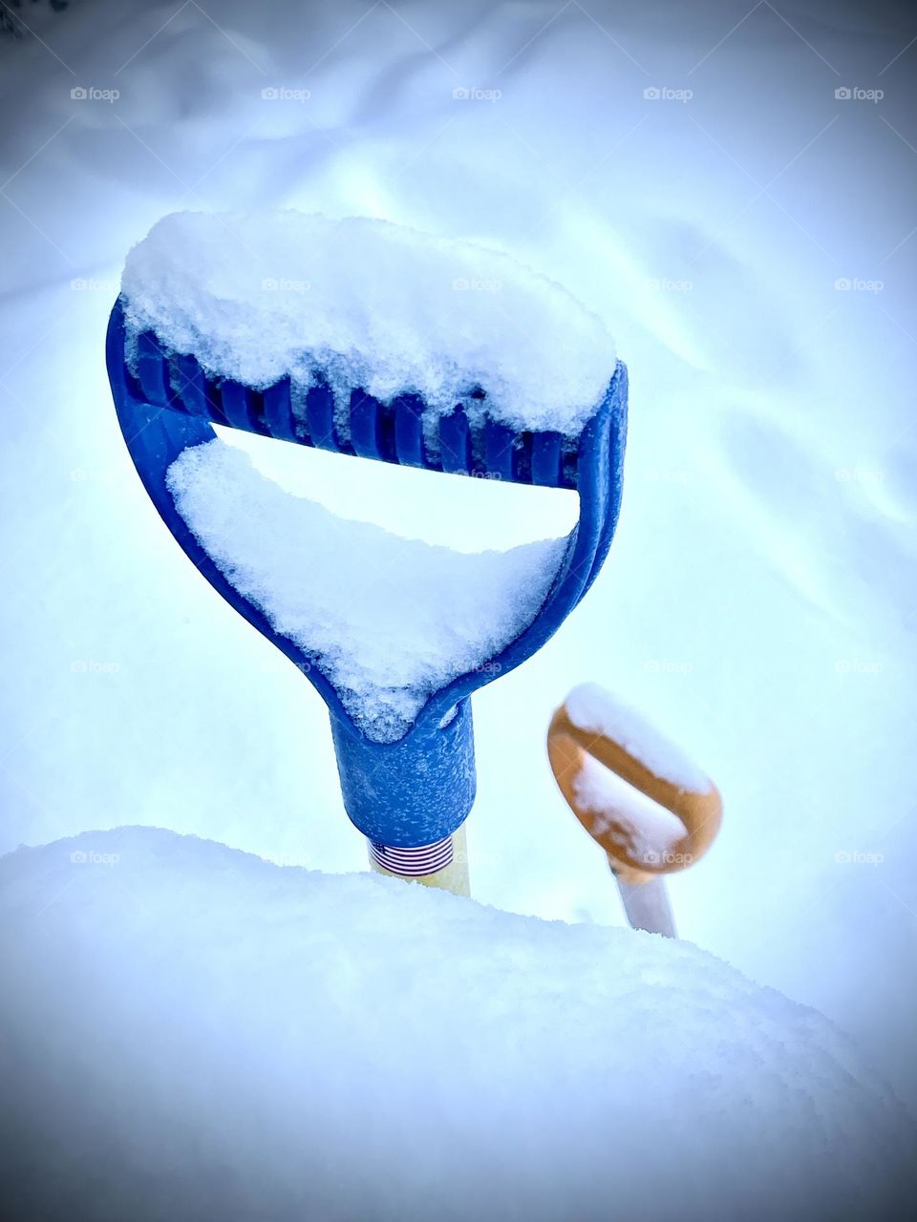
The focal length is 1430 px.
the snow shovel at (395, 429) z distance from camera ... 339 millimetres
